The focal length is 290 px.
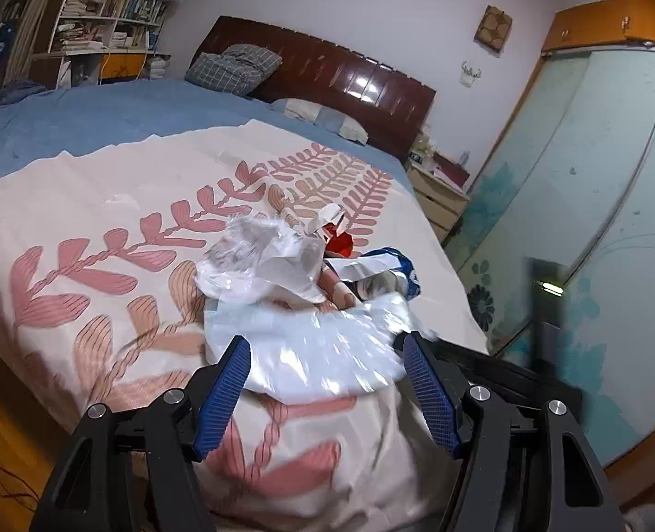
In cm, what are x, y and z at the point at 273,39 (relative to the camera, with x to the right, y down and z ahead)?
(-41.1, -176.8, 167.5)

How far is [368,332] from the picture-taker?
0.245m

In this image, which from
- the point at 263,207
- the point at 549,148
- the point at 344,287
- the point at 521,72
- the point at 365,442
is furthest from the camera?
the point at 521,72

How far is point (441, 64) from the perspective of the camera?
1698 millimetres

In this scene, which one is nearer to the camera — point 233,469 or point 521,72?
point 233,469

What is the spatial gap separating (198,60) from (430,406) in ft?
7.185

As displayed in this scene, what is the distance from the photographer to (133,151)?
1.597 feet

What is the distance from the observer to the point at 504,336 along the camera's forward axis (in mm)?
1123

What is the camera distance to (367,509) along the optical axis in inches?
6.09

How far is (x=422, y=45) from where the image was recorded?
1.642 m

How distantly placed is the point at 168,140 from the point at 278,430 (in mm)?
734

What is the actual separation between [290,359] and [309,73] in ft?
7.081

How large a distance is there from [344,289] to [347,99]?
6.366 ft

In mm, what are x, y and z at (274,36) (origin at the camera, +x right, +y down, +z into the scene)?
(-405, -1790, 1669)

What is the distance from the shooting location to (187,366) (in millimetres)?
184

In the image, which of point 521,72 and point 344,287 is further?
point 521,72

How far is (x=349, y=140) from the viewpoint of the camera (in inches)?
64.00
